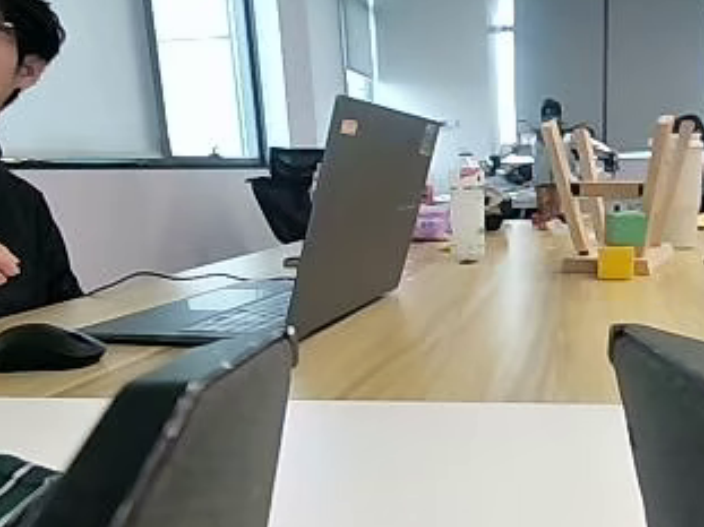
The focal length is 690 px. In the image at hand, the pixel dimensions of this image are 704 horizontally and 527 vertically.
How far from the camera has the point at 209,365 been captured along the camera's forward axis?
0.263 ft

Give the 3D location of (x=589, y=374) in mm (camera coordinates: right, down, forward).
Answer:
(190, 88, 527)

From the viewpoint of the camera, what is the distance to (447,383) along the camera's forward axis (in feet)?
1.72

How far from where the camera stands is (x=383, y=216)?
884 mm

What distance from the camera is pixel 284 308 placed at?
896 millimetres

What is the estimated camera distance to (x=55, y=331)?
2.149 feet

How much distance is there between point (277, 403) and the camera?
0.10 meters

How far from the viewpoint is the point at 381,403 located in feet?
1.54

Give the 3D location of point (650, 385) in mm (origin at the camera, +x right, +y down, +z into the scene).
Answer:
(38, 16, 83)

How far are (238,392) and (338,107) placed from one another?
630mm

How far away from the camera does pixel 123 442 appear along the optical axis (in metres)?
0.07

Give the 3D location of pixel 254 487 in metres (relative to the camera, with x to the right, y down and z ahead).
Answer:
(-0.012, 0.029, 0.088)

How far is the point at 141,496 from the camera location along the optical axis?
6.2cm
